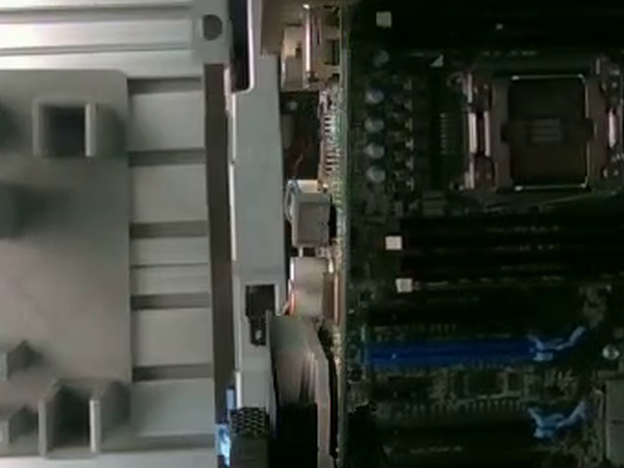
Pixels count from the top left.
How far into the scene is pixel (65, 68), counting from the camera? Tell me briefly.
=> Around 15.2 in.
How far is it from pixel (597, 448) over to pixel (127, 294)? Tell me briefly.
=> About 10.7 in apart.
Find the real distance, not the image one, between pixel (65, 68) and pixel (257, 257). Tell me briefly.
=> My estimate is 8.5 in.
